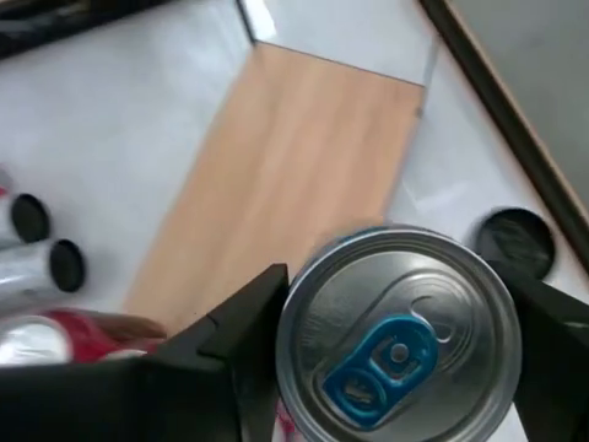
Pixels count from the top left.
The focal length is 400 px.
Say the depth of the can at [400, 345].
8.1 cm
